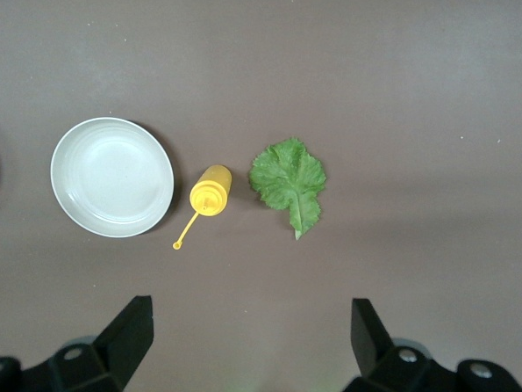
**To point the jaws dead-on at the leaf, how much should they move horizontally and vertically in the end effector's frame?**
Move 31mm right and 24mm up to align with the leaf.

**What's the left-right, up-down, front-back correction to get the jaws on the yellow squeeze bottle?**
72mm left, 17mm up and 271mm forward from the fingertips.

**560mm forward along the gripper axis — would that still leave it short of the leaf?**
no

